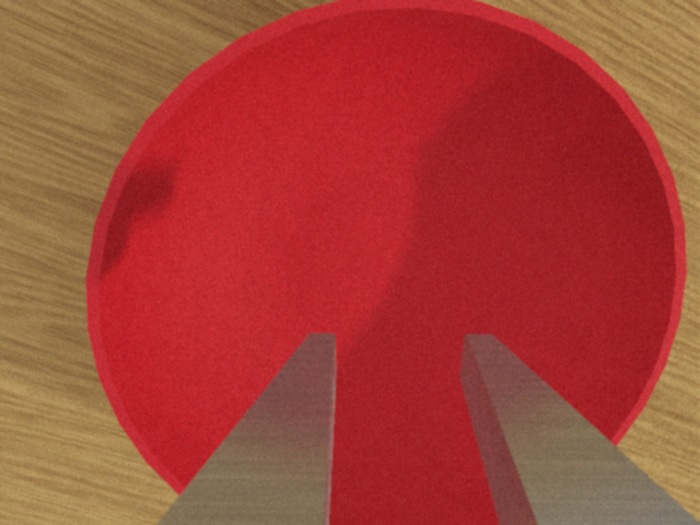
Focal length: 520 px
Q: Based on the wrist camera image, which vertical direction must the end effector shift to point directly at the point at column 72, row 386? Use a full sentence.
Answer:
For the fingers to point right at the point at column 72, row 386, the wrist-cam view says move down.
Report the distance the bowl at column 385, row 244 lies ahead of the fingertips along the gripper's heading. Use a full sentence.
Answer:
Depth-wise, along the approach, the bowl lies in front of the fingers by 7.4 centimeters.
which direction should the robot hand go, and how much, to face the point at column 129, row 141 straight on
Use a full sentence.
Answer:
To aim the arm at the point at column 129, row 141, jog it 8.2 centimeters to the left and 2.9 centimeters up.
